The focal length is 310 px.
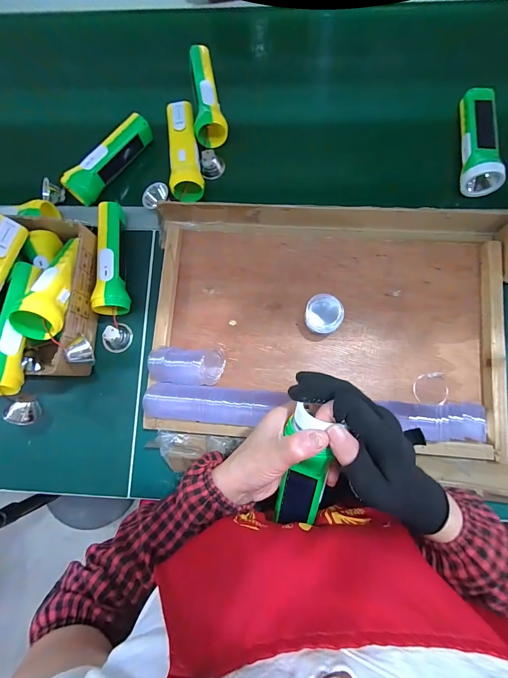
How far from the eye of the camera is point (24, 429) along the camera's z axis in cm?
44.5

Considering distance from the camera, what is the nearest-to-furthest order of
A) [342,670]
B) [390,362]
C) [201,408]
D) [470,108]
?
[342,670], [201,408], [390,362], [470,108]

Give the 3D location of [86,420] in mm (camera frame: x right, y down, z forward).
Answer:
(-249, 121, 460)

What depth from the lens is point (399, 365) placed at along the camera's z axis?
0.44 m

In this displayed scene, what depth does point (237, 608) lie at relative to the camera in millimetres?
192

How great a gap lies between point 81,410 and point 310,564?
384 mm

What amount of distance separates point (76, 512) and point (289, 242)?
4.156ft

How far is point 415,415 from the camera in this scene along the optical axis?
1.267ft

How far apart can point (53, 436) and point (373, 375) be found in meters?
0.47

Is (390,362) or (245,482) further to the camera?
(390,362)

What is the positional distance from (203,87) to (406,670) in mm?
678

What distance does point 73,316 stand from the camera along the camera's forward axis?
401 millimetres

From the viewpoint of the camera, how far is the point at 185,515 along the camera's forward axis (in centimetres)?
28.8

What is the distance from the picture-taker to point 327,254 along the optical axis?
1.530ft

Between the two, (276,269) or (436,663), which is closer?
(436,663)

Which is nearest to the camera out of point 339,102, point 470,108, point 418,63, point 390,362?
point 390,362

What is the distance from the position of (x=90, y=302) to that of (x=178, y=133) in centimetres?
30.3

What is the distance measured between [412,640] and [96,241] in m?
0.53

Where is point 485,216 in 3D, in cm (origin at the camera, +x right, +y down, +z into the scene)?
(33.0, -17.5, 44.1)

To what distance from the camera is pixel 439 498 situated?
0.908 ft

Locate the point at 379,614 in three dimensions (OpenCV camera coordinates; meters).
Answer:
(0.078, 0.170, 0.191)

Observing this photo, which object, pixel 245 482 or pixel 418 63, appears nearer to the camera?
pixel 245 482

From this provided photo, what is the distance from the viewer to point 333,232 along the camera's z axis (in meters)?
0.46
